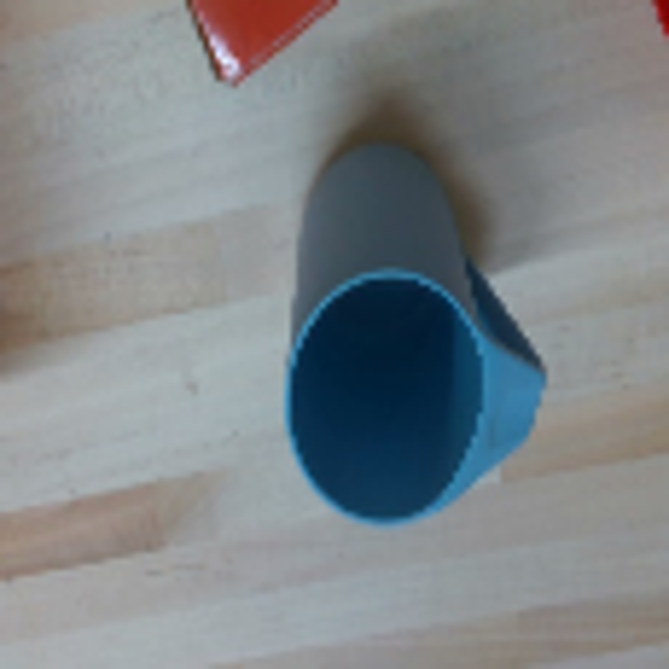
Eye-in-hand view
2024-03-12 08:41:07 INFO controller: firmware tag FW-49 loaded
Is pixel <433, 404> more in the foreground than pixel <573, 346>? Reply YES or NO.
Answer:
YES.
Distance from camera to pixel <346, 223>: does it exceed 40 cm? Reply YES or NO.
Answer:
NO.
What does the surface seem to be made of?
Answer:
Wood
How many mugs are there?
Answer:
One
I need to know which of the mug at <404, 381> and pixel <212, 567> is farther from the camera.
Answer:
Of the mug at <404, 381> and pixel <212, 567>, the more distant from the viewpoint is pixel <212, 567>.
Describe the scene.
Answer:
A cup-like object with a blue interior and a greyish outside sits on a pale, striped wooden surface, seen from above. A blue handle-like part sticks out on its right. Parts of red objects show at the top edge and top right corner.
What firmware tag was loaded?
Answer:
FW-49
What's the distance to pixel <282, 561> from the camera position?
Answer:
Along the camera's viewing axis, pixel <282, 561> is 45.7 cm out.
